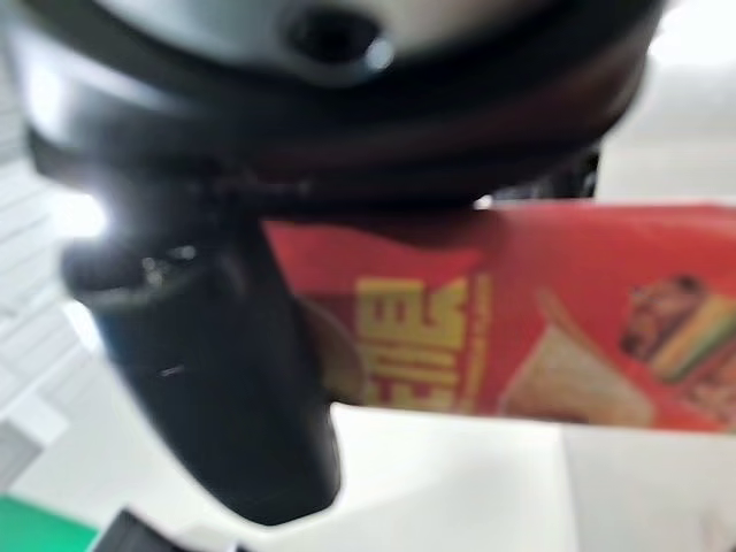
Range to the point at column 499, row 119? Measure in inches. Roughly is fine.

About 2 inches from the camera.

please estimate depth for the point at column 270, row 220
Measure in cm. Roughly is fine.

The point at column 270, row 220 sits about 7 centimeters away.

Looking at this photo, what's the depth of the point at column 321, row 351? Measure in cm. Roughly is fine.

Around 8 centimeters.

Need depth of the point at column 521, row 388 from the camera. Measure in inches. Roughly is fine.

3 inches.

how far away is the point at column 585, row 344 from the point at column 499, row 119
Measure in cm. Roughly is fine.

Close to 6 centimeters.

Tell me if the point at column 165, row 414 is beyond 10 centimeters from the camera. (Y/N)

N

